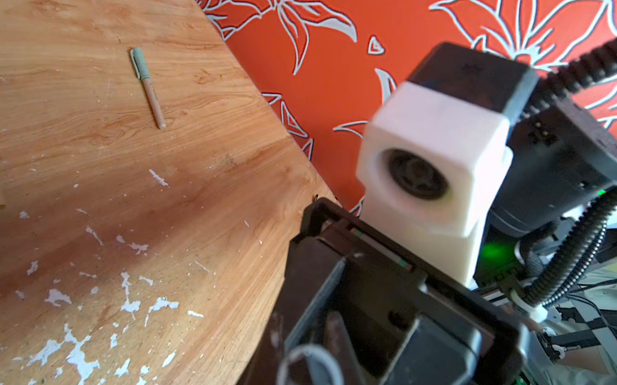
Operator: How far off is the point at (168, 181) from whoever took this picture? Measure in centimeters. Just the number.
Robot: 39.2
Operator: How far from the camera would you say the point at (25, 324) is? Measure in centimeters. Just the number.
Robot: 23.4
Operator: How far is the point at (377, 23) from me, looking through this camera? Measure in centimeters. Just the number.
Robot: 64.7
